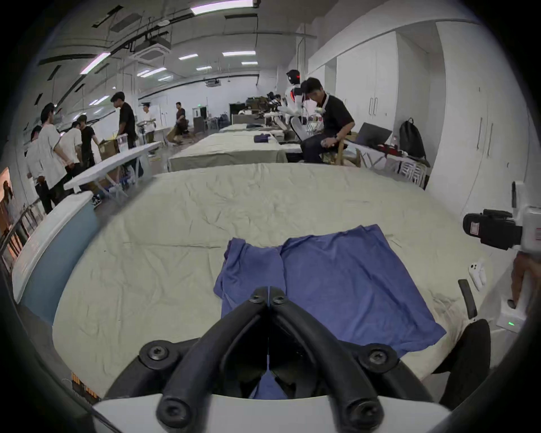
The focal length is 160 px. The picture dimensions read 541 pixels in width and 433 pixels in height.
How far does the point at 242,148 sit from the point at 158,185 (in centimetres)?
89.7

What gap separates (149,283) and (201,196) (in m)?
0.419

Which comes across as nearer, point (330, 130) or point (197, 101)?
point (330, 130)

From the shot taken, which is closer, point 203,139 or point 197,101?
point 203,139

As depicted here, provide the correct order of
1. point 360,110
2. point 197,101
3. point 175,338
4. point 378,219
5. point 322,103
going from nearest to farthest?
point 175,338 < point 378,219 < point 322,103 < point 360,110 < point 197,101

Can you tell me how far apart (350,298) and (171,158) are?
5.502 ft

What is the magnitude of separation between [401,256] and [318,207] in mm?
352

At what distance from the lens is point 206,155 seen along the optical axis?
1320 millimetres

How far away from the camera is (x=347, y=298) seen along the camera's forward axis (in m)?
0.300

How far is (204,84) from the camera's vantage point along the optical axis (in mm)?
5128

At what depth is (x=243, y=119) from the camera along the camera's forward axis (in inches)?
184.62

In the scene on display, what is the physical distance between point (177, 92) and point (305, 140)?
24.365 ft

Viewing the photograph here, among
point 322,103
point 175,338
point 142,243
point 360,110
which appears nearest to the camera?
point 175,338

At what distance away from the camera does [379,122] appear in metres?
1.550

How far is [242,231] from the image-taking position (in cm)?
47.5

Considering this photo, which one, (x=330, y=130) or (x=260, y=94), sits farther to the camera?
(x=260, y=94)

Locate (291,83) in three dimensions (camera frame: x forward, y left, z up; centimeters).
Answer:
(180.0, -30.7, 196.5)

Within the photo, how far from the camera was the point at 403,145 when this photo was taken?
4.231 feet

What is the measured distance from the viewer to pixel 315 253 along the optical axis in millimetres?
408

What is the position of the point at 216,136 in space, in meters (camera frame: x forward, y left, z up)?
(2.403, 0.923, 1.389)

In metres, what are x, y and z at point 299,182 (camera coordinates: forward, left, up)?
(0.767, -0.144, 0.171)

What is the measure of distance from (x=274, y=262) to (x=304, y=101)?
2.462m

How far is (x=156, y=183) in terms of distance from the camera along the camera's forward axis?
0.768 meters
